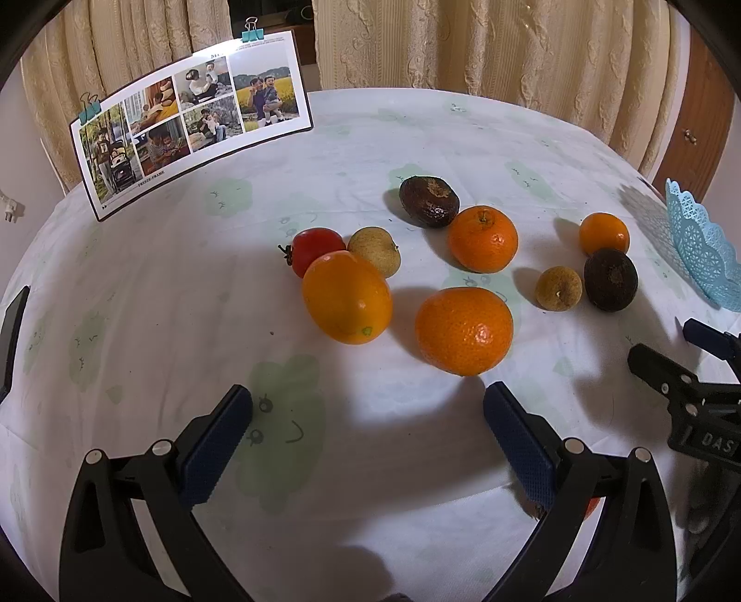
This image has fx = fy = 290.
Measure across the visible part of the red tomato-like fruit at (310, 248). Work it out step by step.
Actual size ≈ 3.0 cm
Edge pixels: (287, 263), (336, 232)
Apparent size = sqrt((336 - 287)^2 + (263 - 232)^2) = 58 px
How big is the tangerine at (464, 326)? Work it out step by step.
Actual size ≈ 3.4 cm
Edge pixels: (464, 286), (464, 375)
Apparent size = 375 - 286 = 89 px
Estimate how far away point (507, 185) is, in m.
0.21
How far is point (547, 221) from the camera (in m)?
0.18
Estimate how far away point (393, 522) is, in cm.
8.3
